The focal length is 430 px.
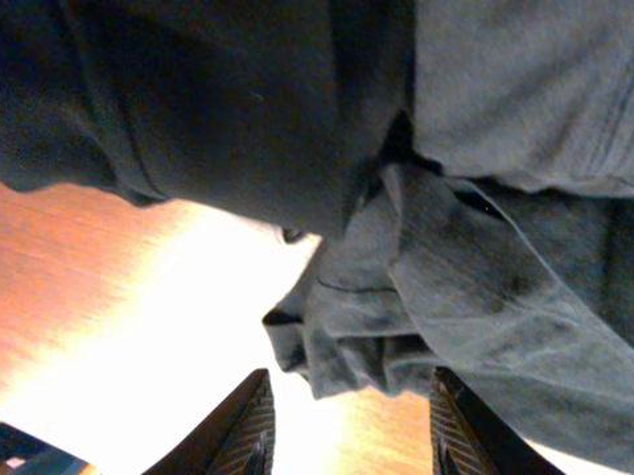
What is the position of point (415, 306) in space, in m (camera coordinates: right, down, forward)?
(0.034, 0.024, 0.144)

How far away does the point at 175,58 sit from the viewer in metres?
0.114

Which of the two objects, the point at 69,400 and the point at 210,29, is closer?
the point at 210,29

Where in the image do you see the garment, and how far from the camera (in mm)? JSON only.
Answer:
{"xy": [488, 290], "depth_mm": 135}

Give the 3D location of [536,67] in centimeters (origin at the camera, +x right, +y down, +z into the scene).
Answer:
(5.7, -4.4, 10.6)

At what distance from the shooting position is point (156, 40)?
0.368 ft

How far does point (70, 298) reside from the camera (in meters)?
0.332

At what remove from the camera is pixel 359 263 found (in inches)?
6.81

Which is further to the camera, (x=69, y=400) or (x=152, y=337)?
(x=69, y=400)

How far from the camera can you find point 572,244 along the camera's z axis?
128 mm

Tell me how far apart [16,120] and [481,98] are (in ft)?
0.401

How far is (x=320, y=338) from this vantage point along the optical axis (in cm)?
21.1

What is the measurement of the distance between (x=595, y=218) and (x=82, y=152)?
0.514 ft

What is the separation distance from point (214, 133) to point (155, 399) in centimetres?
29.6

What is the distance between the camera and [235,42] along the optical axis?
115 mm

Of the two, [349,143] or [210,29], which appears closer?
[210,29]

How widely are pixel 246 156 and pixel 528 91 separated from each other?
3.20 inches

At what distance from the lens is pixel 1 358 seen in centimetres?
43.9
